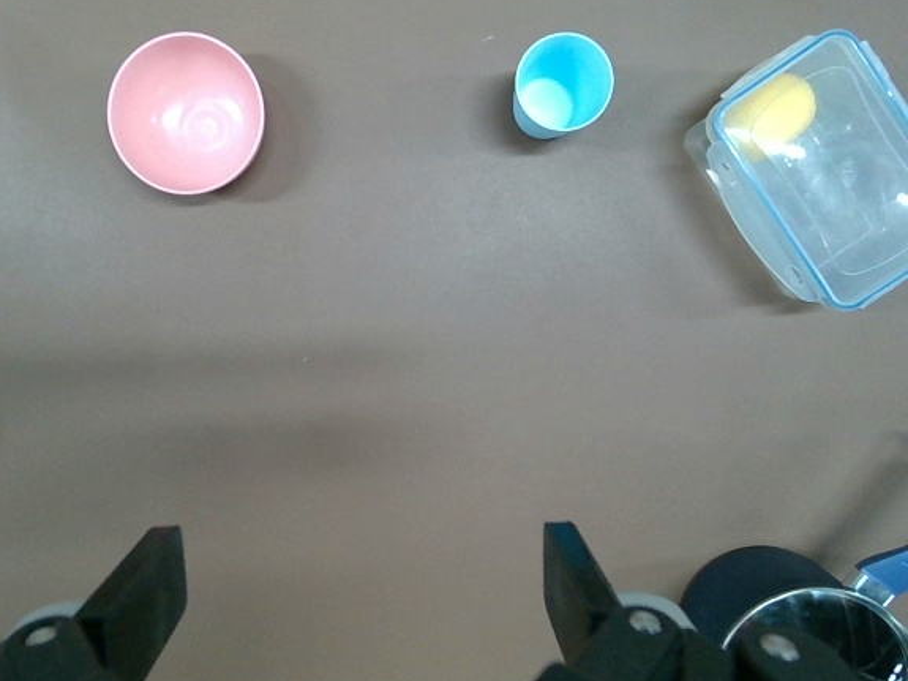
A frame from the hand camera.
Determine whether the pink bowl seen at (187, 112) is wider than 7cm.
yes
